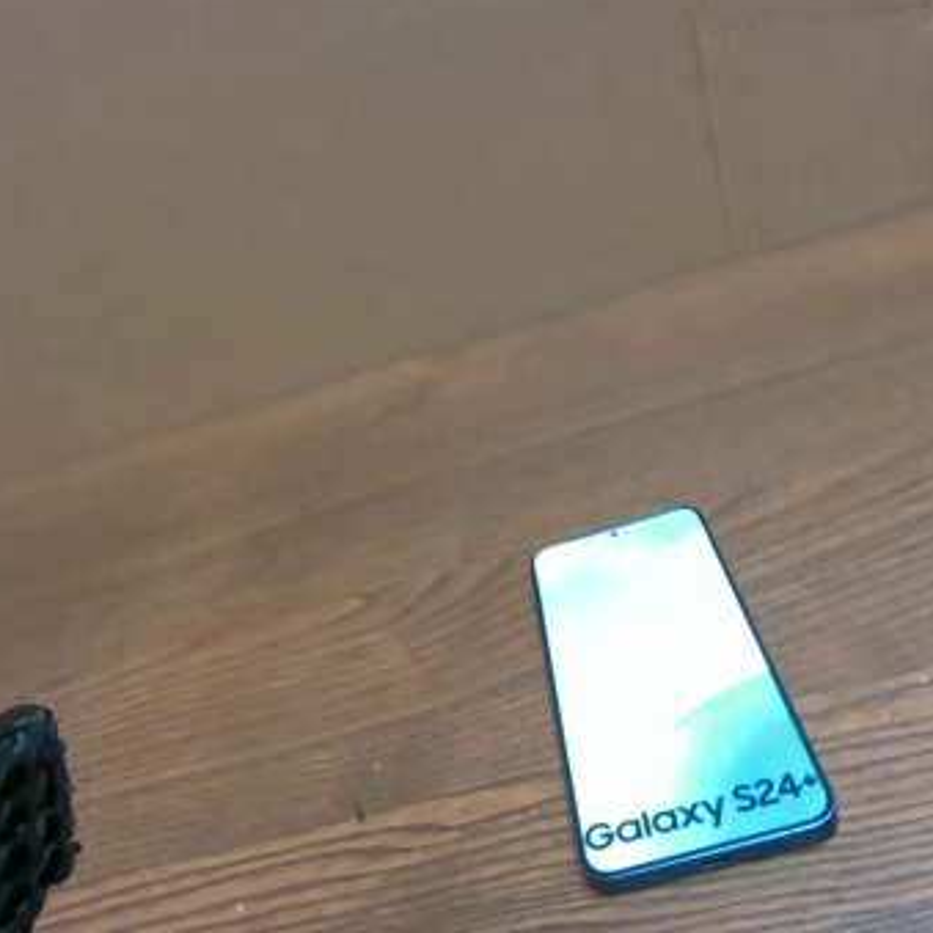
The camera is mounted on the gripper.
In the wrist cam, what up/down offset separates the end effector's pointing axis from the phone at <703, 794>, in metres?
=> down 0.139 m
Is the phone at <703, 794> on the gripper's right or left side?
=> right
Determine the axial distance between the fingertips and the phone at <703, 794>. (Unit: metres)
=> 0.121 m
